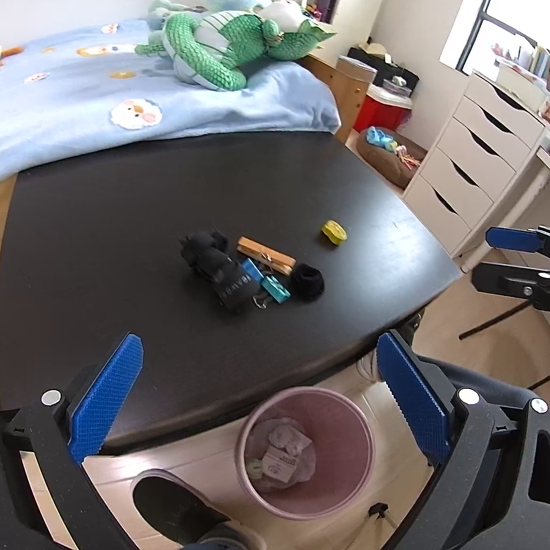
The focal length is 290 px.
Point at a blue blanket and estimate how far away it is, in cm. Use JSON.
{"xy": [67, 101], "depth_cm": 41.4}
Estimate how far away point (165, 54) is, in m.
0.49
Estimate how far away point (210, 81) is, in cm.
45.2
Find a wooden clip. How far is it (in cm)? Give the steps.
Position in the image: (266, 255)
Edge pixels: (237, 244), (292, 268)
Span in pixels = √((292 − 237)² + (268 − 244)²) = 60 px
Physical span ≈ 6.2 cm
Depth = focal length × physical span ÷ span in pixels = 290 × 6.2 ÷ 60 = 30.0 cm
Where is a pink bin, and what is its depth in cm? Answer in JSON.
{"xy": [306, 451], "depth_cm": 48.3}
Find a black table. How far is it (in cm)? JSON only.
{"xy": [143, 229], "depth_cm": 30.3}
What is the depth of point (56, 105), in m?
0.40
